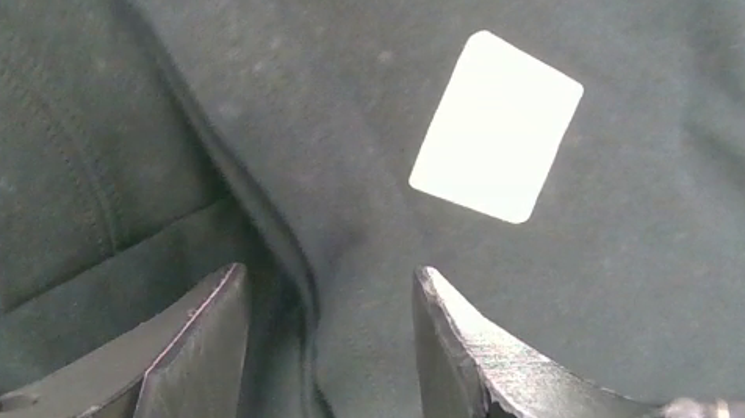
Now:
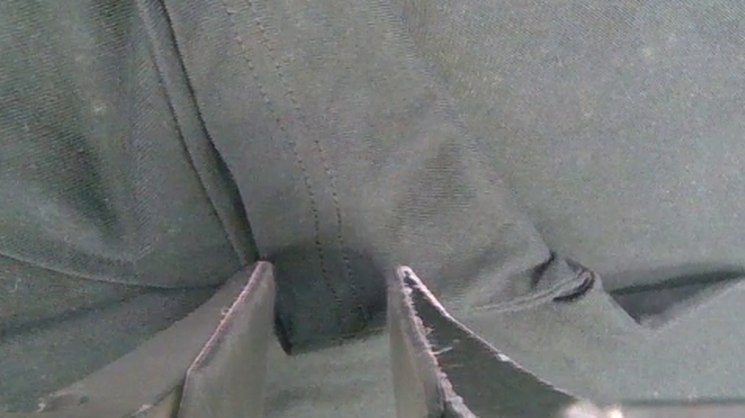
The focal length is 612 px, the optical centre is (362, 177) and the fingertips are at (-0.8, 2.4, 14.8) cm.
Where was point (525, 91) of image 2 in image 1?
[520, 301]
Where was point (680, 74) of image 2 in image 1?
[628, 272]
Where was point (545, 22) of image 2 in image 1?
[535, 251]
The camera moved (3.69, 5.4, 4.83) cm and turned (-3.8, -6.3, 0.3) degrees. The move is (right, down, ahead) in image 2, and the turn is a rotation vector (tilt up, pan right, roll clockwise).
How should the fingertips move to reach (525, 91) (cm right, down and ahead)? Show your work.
Match in image 1: (520, 301)
Lens distortion: small
Without the rotation = (520, 301) rotated by (3.8, 6.3, -0.3) degrees = (593, 262)
Disparity in y = 262 - 91 = 171 px
Pixels from centre = 262 - 177 = 85 px
Depth = (focal length × move down - pixels from centre × move ahead) / disparity = (612 × 5.4 - 85 × 4.83) / 171 = (3304.8 - 410.55) / 171 = 2894.25 / 171 = 16.9 cm
Right of the camera = (x - centre x) × depth / focal length = (525 - 362) × 16.9 / 612 = 4.5 cm
Down from the camera = (y - centre y) × depth / focal length = (91 - 177) × 16.9 / 612 = -2.4 cm
Offset = (right, down, depth) - fingertips = (4.5, -2.4, 16.9) - (-0.8, 2.4, 14.8) = (5.3, -4.8, 2.1) cm
Is that point where the fingertips would close? no
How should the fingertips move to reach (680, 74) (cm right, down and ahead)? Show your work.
Match in image 1: (628, 272)
Lens distortion: small
Without the rotation = (628, 272) rotated by (3.8, 6.3, -0.3) degrees = (710, 233)
Disparity in y = 233 - 74 = 159 px
Pixels from centre = 233 - 177 = 56 px
Depth = (focal length × move down - pixels from centre × move ahead) / disparity = (612 × 5.4 - 56 × 4.83) / 159 = (3304.8 - 270.48) / 159 = 3034.32 / 159 = 19.1 cm
Right of the camera = (x - centre x) × depth / focal length = (680 - 362) × 19.1 / 612 = 9.9 cm
Down from the camera = (y - centre y) × depth / focal length = (74 - 177) × 19.1 / 612 = -3.2 cm
Offset = (right, down, depth) - fingertips = (9.9, -3.2, 19.1) - (-0.8, 2.4, 14.8) = (10.7, -5.6, 4.3) cm
Is that point where the fingertips would close? no
